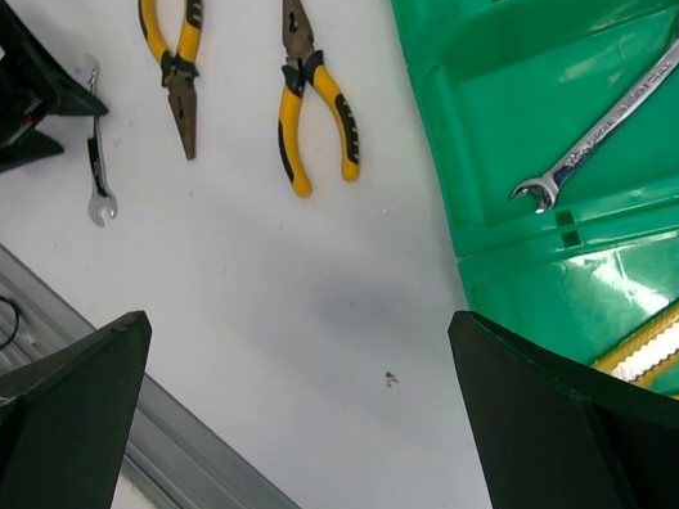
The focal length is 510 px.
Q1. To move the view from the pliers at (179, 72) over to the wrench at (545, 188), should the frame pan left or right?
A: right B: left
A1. A

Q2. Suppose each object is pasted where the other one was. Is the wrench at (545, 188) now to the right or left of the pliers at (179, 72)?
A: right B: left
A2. B

